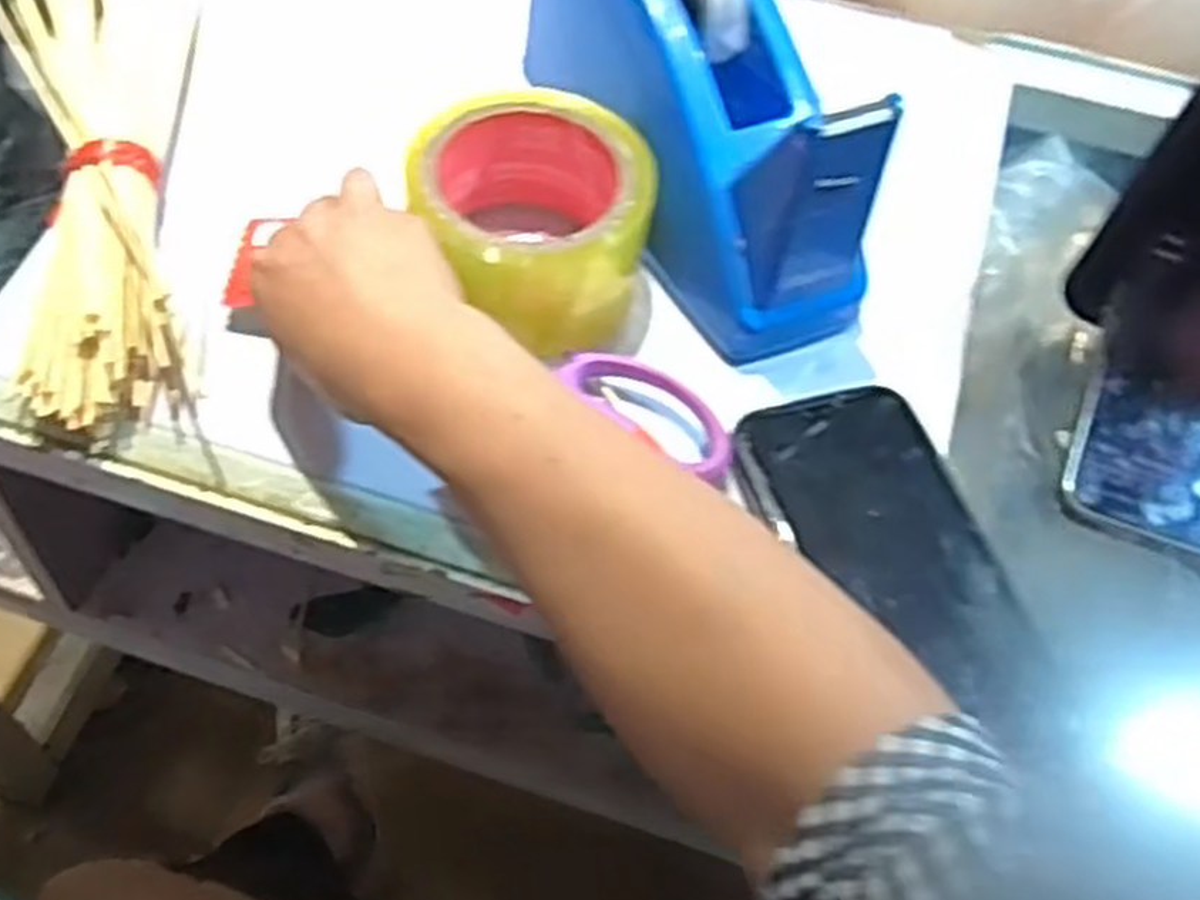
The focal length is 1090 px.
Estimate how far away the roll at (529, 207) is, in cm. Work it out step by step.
Edge pixels: (546, 88), (548, 362)
Physical size across the view ≈ 11.5 cm
Size in the image = √((548 - 546)² + (362 - 88)²) = 274 px
Depth = focal length × physical size / size in the image = 1090 × 11.5 / 274 = 45.7 cm
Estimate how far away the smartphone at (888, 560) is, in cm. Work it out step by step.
Edge pixels: (738, 422), (1057, 729)
Physical size across the view ≈ 16.4 cm
Size in the image = √((1057 - 738)² + (729 - 422)²) = 443 px
Depth = focal length × physical size / size in the image = 1090 × 16.4 / 443 = 40.4 cm
